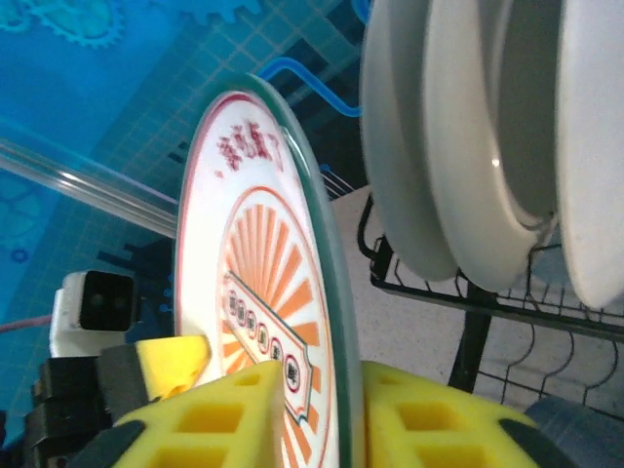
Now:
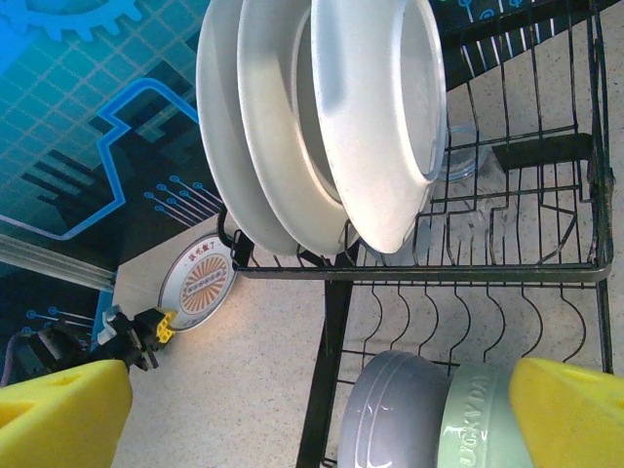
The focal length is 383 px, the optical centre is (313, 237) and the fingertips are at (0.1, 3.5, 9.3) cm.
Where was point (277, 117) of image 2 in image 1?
[469, 122]
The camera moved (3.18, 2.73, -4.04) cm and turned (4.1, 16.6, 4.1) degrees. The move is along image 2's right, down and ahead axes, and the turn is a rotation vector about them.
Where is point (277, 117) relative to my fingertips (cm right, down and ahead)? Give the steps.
Match in image 1: (469, 122)
Lens distortion: small
Without the rotation = (469, 122) rotated by (-4.1, -16.6, -4.1) degrees = (342, 152)
Disparity in x = 342 - 277 = 65 px
Pixels from centre = 342 - 313 = 29 px
Depth = (focal length * move right - pixels from centre * move ahead) / disparity = (383 * 3.18 - 29 * (-4.04)) / 65 = (1217.94 - (-117.16)) / 65 = 1335.1 / 65 = 20.5 cm
Right of the camera = (x - centre x) * depth / focal length = (277 - 313) * 20.5 / 383 = -1.9 cm
Down from the camera = (y - centre y) * depth / focal length = (117 - 237) * 20.5 / 383 = -6.4 cm
Offset = (right, down, depth) - fingertips = (-1.9, -6.4, 20.5) - (0.1, 3.5, 9.3) = (-2.0, -9.9, 11.2) cm
Between the fingers? no
